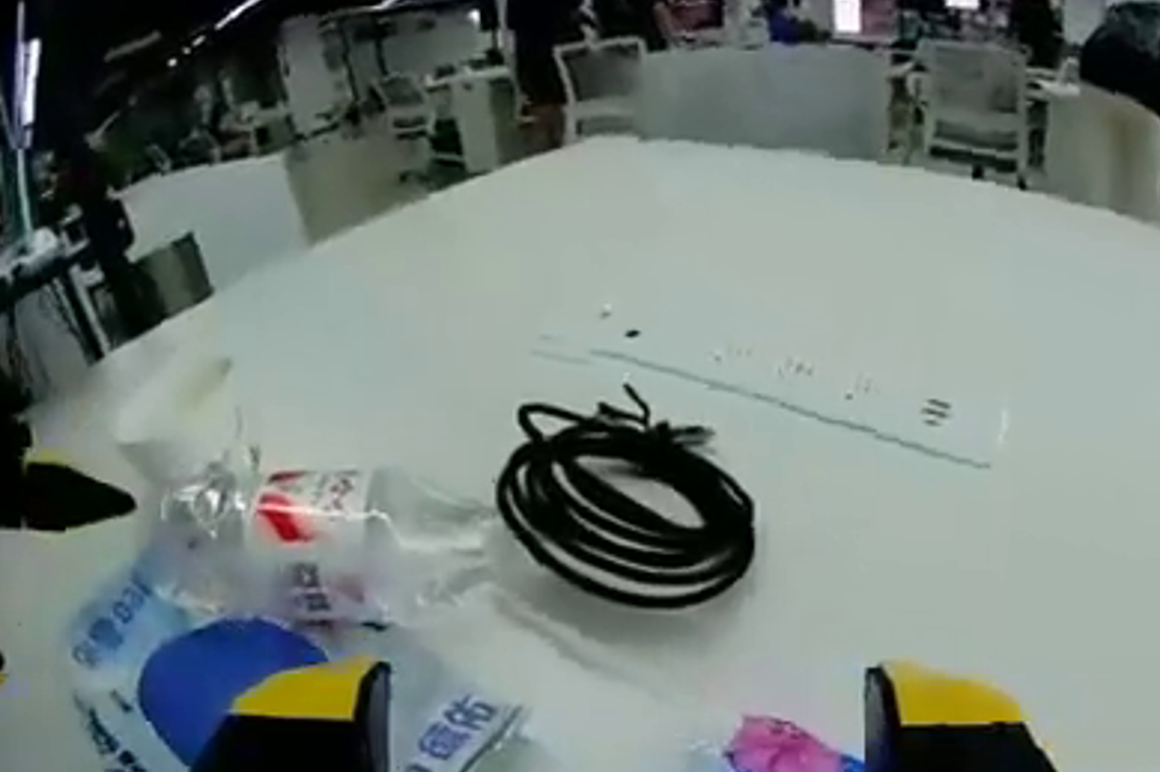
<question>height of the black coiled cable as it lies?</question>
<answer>Approximately 4.1 cm.</answer>
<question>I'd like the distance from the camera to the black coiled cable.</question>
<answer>Approximately 23.4 cm.</answer>
